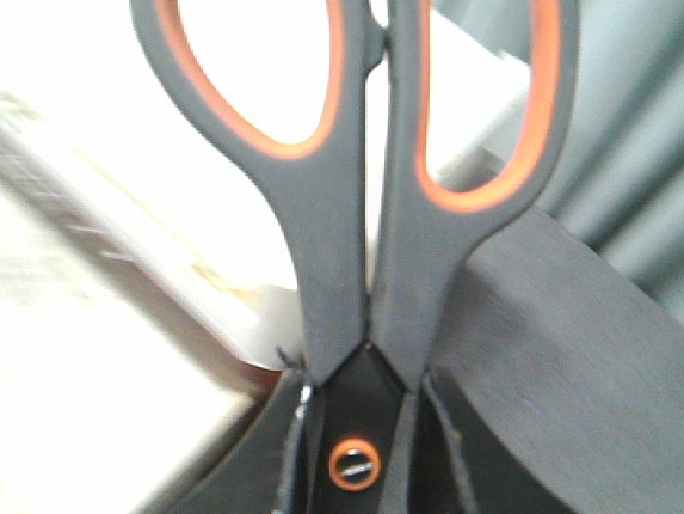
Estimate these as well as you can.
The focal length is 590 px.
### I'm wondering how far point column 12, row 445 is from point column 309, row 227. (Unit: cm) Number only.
29.0

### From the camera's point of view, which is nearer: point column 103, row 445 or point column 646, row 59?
point column 103, row 445

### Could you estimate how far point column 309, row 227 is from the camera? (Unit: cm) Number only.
10.8

